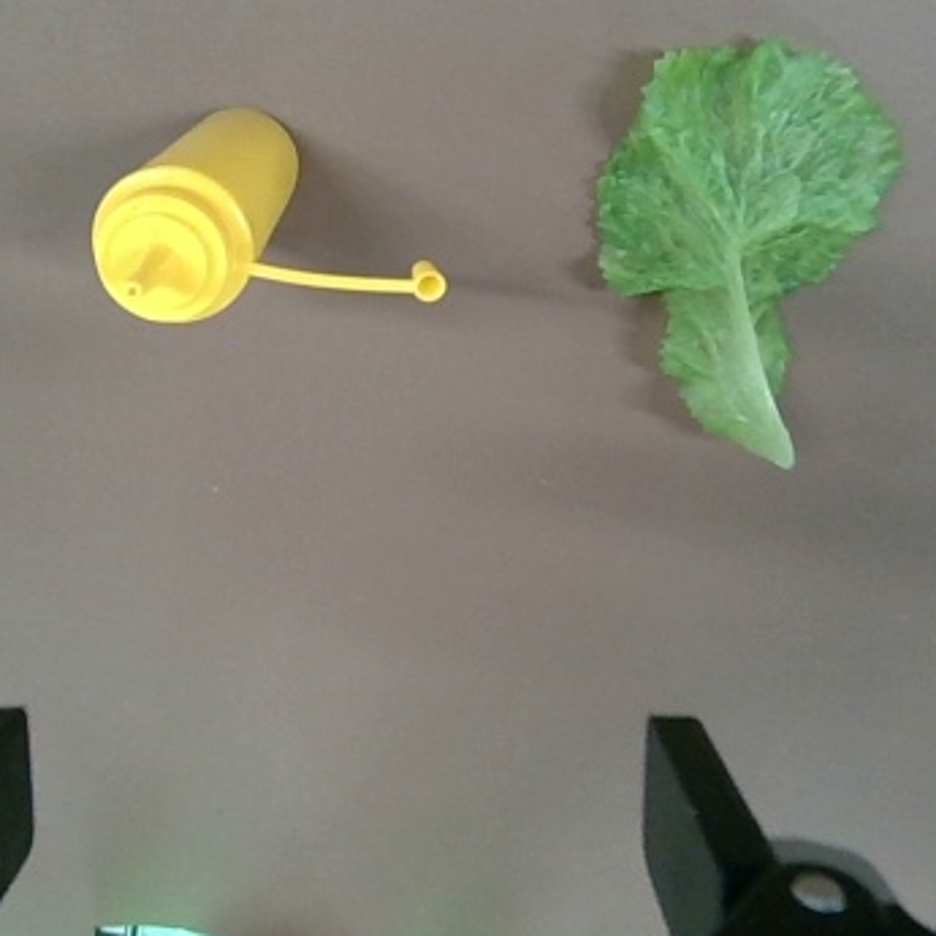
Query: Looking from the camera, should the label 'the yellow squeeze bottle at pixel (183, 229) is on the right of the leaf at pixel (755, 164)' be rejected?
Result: yes
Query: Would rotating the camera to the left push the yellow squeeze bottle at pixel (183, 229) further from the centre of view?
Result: no
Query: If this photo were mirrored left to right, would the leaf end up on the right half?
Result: no
